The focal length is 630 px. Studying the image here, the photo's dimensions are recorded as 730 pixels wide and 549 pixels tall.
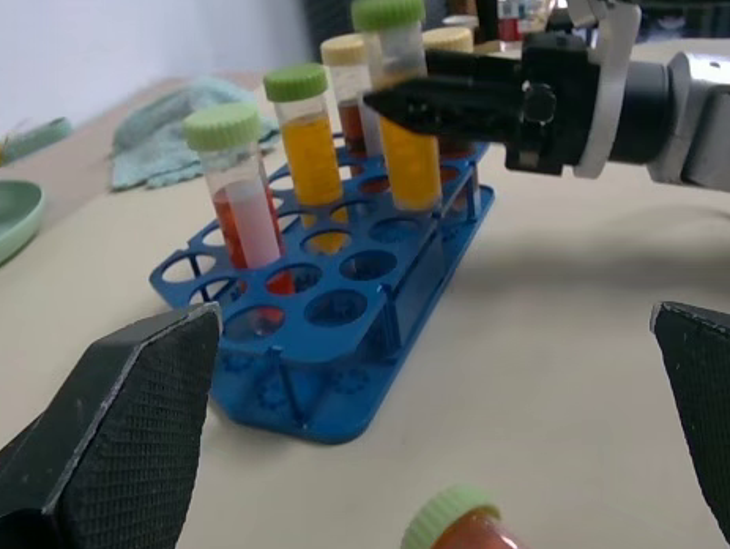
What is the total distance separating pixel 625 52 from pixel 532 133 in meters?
0.051

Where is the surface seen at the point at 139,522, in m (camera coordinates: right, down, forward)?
(-0.026, 0.028, 0.071)

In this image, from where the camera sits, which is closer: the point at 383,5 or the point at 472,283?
the point at 383,5

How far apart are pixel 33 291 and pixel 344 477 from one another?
0.956ft

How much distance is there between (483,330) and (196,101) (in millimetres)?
439

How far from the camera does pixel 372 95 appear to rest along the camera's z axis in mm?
302

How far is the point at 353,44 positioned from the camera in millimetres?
382

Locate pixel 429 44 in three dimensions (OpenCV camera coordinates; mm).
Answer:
(37, -130, 350)

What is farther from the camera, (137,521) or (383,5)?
(383,5)

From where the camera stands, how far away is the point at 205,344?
0.094 meters

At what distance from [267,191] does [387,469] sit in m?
0.139

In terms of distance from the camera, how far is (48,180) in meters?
0.622

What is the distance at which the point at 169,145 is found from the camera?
603 mm

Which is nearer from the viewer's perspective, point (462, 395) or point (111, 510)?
point (111, 510)

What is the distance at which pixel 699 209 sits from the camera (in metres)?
0.375

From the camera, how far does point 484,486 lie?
227 mm

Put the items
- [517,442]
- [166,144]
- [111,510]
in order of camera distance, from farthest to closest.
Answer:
1. [166,144]
2. [517,442]
3. [111,510]

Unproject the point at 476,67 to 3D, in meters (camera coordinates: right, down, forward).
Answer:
(0.057, -0.104, 0.311)

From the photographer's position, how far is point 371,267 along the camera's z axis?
30.6 centimetres

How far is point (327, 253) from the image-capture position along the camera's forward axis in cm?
33.8

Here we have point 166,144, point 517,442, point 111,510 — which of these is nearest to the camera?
point 111,510

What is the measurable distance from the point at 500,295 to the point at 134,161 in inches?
16.46

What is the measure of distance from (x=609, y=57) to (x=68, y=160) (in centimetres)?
58.9
